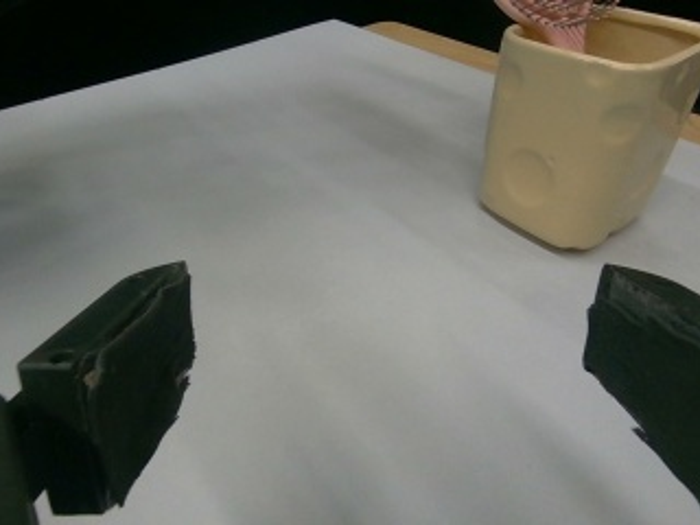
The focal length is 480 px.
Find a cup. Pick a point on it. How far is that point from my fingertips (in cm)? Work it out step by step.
Where the fingertips would meet: pixel (378, 289), depth ~ 11.2 cm
Cup: pixel (591, 108), depth ~ 21.6 cm
Forward = object depth - fingertip depth = 21.6 - 11.2 = 10.4 cm
Right of the fingertips ~ 10.6 cm
Down from the fingertips ~ -7.7 cm
Straight-line distance = sqrt(forward**2 + right**2 + down**2) = sqrt(10.4**2 + 10.6**2 + (-7.7)**2) = 16.7 cm
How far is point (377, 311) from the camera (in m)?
0.251
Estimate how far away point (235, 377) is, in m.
0.225
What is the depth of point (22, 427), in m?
0.063
